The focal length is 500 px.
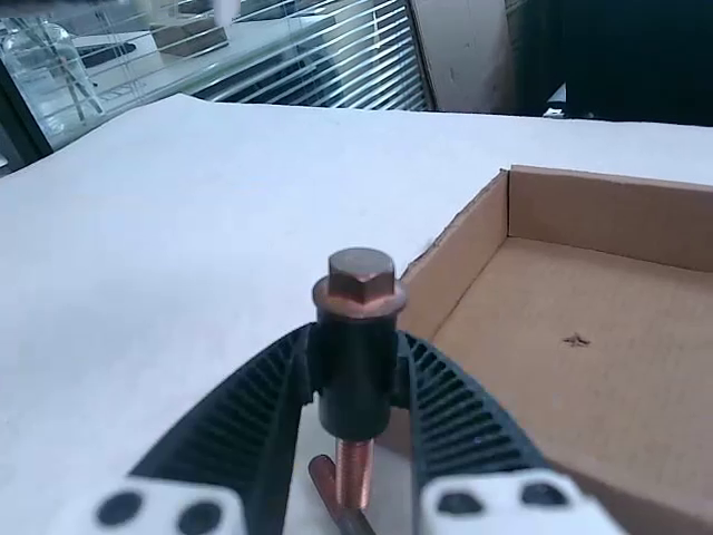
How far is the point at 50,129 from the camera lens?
0.606 meters

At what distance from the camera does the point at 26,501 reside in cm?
19.9

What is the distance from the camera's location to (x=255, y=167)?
1.401 feet

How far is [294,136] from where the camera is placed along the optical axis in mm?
470

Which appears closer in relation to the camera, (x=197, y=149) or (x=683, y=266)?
(x=683, y=266)

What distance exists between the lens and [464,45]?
1083 mm

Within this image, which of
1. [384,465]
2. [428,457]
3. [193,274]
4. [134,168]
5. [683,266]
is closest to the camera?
[428,457]

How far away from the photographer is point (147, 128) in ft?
1.866

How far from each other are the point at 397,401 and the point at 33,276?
32.7 centimetres

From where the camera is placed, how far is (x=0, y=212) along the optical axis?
450 mm

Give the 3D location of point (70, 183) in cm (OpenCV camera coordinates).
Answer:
(-28.1, -8.0, 47.6)

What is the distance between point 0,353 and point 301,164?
0.241 meters

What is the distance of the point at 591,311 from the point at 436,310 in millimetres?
68

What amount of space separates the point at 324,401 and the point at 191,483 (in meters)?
0.049

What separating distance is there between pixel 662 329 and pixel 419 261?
0.103 meters

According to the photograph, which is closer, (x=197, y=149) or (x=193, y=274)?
(x=193, y=274)

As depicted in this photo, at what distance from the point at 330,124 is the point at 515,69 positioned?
1020 millimetres

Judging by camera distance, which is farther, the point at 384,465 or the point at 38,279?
the point at 38,279

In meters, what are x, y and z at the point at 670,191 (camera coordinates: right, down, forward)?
(0.130, -0.033, 0.218)

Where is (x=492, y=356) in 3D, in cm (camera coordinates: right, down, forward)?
(5.2, 3.7, 20.9)

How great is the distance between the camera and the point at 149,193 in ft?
1.386

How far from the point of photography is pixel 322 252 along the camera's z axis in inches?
11.97

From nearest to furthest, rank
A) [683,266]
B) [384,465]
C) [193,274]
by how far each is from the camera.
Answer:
[384,465]
[683,266]
[193,274]
